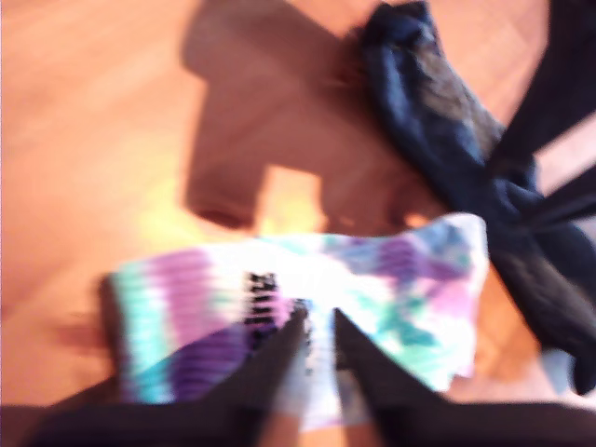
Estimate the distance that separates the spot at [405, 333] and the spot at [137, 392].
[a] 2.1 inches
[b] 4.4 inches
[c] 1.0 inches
[b] 4.4 inches
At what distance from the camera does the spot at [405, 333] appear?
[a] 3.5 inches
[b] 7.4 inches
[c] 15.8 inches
[b] 7.4 inches
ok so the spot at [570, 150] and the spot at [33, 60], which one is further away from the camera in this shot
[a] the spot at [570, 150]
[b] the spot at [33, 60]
[a] the spot at [570, 150]
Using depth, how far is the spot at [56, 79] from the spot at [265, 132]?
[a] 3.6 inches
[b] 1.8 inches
[a] 3.6 inches
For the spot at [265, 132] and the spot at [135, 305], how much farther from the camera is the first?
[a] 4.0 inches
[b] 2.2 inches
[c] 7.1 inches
[b] 2.2 inches
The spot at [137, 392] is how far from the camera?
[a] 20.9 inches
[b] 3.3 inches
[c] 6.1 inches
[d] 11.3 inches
[c] 6.1 inches
